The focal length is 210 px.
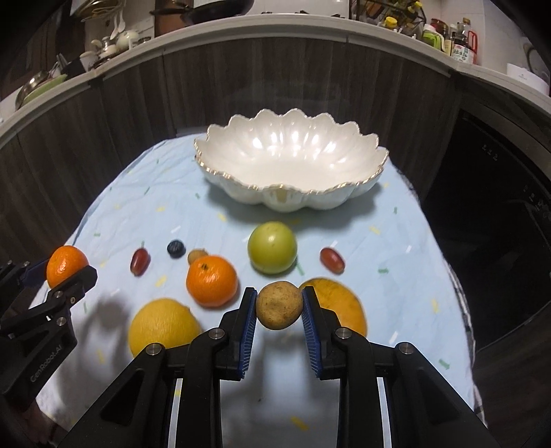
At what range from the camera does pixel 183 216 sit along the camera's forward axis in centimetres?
26.6

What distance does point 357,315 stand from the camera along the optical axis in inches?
5.75

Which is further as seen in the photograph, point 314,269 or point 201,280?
point 314,269

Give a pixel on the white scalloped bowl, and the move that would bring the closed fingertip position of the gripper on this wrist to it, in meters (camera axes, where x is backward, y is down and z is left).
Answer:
(292, 162), offset (-0.229, -0.170, -0.024)

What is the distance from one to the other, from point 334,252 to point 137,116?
0.895m

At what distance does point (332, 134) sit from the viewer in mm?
362

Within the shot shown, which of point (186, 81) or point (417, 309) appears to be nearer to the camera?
point (417, 309)

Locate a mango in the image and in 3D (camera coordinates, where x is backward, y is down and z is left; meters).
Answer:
(339,303), at (-0.152, 0.050, -0.046)

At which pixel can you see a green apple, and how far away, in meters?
(272,246), 0.186 meters

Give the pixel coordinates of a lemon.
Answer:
(161,325)

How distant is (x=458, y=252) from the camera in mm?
479

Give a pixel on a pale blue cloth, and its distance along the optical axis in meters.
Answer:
(396,241), 0.231 meters

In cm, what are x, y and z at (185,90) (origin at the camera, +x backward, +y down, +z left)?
(-54.5, -50.3, 31.6)

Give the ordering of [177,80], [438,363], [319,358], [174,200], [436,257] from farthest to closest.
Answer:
1. [177,80]
2. [174,200]
3. [436,257]
4. [438,363]
5. [319,358]

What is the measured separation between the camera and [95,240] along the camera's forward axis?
227mm

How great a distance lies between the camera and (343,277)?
204mm

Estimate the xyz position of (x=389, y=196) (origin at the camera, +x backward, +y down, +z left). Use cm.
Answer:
(-29.0, -6.2, -16.9)

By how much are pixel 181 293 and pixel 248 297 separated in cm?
12.3

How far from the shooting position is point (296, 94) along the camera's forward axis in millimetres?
544

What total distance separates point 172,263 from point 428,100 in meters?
0.795

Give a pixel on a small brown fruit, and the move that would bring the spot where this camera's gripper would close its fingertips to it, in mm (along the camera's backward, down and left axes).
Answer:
[279,304], offset (33, -5, 1)

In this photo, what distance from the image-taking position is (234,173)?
32.1cm

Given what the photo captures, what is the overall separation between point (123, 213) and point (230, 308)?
237mm
